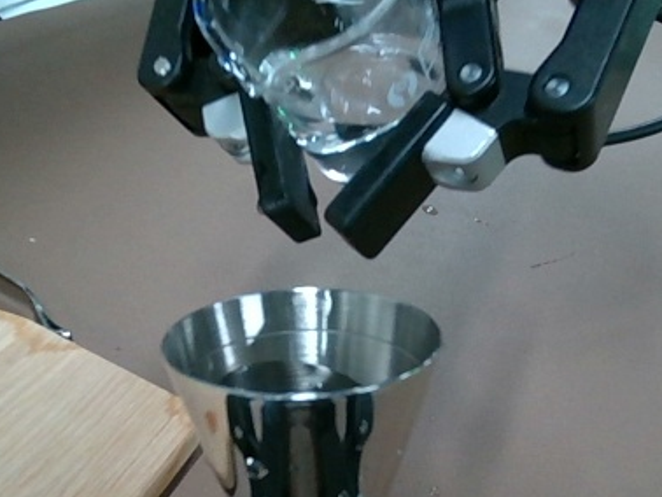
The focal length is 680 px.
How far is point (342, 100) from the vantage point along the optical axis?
0.570ft

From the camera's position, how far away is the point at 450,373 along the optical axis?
31.8cm

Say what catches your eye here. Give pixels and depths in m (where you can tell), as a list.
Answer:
- cup (321, 44): 0.165 m
- jigger (303, 392)

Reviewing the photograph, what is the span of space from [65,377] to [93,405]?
0.016 metres

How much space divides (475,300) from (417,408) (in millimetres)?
271

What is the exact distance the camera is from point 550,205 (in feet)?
1.568

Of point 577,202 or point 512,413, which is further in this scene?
point 577,202

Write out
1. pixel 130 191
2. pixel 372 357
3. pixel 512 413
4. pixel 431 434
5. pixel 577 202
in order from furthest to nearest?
1. pixel 577 202
2. pixel 130 191
3. pixel 512 413
4. pixel 431 434
5. pixel 372 357

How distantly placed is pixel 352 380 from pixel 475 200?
0.344 metres

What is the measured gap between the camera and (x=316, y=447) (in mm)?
94

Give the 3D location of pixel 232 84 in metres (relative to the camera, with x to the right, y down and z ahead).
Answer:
(-0.028, -0.047, 0.202)

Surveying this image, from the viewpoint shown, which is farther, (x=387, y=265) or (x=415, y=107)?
(x=387, y=265)

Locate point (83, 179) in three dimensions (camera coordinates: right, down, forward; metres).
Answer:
(-0.129, -0.035, 0.365)

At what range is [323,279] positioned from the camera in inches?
13.74

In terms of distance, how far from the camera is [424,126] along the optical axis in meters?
0.175

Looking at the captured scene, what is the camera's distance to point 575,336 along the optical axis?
36.5cm

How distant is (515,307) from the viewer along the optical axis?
1.224 feet

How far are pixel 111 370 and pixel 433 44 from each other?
162mm
